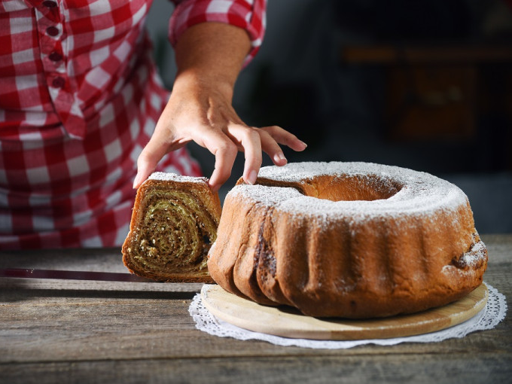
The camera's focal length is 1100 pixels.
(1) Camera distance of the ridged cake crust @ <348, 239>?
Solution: 967 millimeters
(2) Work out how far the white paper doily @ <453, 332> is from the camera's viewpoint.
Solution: 978 millimeters
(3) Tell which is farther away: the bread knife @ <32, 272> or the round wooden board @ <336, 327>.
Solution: the bread knife
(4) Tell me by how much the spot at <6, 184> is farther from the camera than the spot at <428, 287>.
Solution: 363 millimeters
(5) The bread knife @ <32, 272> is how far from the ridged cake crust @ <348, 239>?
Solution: 342 millimeters
